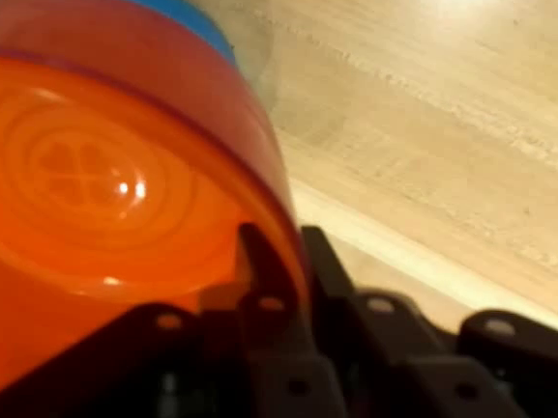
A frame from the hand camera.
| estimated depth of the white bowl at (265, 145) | No white bowl visible. |
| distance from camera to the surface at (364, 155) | 32 centimeters. |
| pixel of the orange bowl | (81, 137) |
